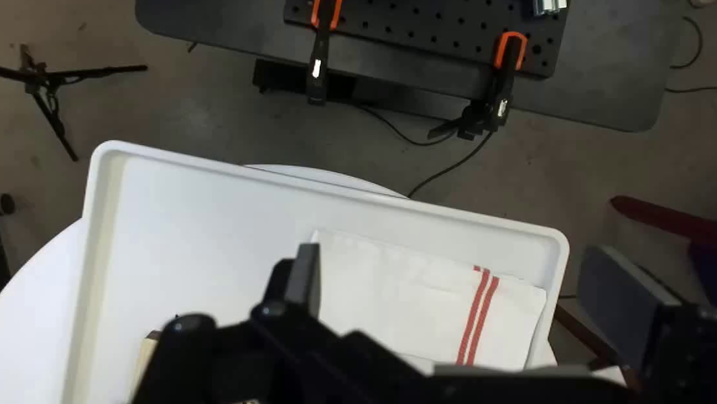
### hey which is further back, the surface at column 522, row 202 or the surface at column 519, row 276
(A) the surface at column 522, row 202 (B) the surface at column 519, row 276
A

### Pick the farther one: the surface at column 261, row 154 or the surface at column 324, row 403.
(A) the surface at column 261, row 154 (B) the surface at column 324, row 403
A

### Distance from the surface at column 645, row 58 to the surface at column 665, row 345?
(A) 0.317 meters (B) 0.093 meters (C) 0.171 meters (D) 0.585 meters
D

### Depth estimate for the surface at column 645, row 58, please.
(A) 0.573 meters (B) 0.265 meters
A

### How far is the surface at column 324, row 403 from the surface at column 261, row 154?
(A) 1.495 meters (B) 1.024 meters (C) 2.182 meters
A

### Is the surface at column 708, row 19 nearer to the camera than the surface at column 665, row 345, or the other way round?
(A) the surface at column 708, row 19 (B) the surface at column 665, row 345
B

